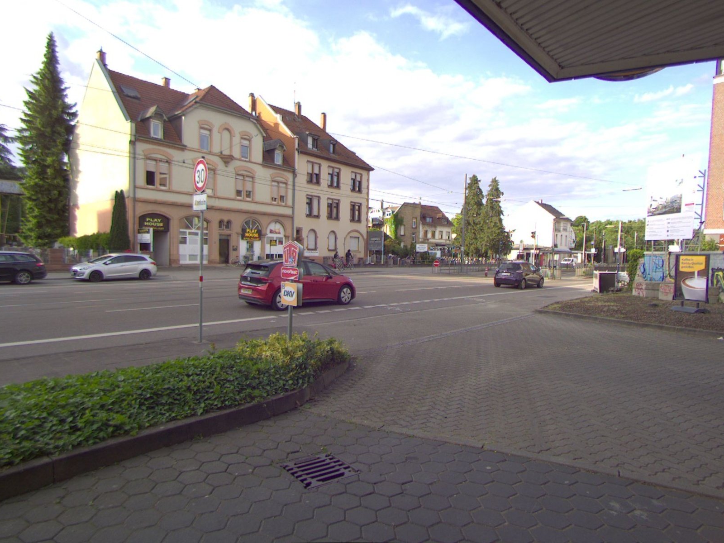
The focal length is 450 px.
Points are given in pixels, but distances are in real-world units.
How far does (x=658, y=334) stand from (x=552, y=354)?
10.5ft

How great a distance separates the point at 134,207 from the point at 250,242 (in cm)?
1095

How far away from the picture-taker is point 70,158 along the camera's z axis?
127 ft

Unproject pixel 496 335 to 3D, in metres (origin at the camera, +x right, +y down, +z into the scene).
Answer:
(2.83, 1.30, 9.48)

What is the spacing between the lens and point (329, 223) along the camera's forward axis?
4889cm

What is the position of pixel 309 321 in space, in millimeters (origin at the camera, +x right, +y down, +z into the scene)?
(-1344, 1232, 11340)

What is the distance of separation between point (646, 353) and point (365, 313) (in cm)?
734

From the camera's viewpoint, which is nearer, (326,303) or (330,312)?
(330,312)

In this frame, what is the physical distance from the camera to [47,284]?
18.9 m

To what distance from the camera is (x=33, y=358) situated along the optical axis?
260 inches

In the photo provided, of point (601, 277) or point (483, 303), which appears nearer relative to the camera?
point (483, 303)

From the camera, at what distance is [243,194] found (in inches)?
1570

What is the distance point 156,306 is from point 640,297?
16.5 metres

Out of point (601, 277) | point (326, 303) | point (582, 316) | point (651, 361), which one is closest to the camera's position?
point (651, 361)

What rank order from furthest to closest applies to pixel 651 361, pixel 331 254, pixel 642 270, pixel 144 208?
pixel 331 254 > pixel 144 208 > pixel 642 270 > pixel 651 361

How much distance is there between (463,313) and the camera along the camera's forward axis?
43.2 feet

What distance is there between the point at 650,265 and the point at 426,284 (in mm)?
10388

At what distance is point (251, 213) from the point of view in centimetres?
4071

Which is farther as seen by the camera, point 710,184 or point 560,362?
point 710,184

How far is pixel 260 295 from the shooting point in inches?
516

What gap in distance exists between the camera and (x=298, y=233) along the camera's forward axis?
149 ft

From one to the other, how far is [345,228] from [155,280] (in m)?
30.0

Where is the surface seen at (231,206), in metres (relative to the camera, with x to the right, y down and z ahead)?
(-11.45, -5.48, 38.80)
